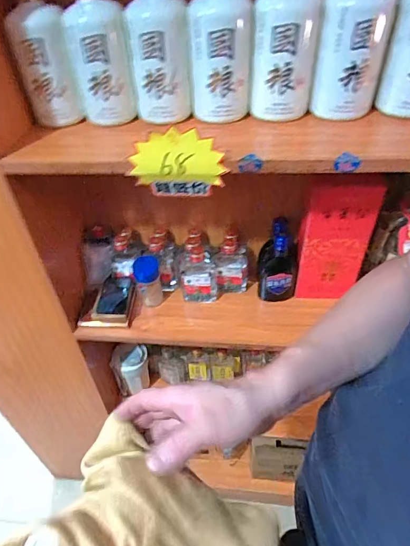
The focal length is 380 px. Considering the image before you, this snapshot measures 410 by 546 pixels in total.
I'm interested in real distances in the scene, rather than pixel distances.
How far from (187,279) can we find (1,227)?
34.0 cm

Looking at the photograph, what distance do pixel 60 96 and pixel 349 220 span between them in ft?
1.608

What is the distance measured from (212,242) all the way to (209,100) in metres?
0.327

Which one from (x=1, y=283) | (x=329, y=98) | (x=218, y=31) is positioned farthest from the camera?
(x=1, y=283)

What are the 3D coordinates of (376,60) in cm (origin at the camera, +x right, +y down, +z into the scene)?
(21.1, -26.3, 47.8)

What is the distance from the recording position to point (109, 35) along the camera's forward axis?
472 mm

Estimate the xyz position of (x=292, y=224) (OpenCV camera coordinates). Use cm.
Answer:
(16.0, -9.1, 71.5)

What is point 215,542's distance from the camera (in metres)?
0.308

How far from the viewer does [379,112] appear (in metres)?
0.531

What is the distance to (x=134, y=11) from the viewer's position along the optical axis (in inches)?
18.47

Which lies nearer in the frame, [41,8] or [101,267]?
[41,8]

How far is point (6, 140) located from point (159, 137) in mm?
260

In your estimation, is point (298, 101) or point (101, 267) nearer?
point (298, 101)

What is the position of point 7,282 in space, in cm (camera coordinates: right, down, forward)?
(-37.6, 1.9, 71.1)

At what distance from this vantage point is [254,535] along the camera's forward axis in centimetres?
32.8

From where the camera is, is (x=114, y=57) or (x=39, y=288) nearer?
(x=114, y=57)

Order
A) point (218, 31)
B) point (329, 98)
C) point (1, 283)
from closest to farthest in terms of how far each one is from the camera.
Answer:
1. point (218, 31)
2. point (329, 98)
3. point (1, 283)

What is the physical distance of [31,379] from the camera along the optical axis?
3.010 feet

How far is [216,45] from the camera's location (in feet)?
1.526

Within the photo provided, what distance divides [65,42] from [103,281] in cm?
44.0

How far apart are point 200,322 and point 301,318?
0.193 meters

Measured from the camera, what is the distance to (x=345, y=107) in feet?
1.678

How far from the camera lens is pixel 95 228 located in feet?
2.463
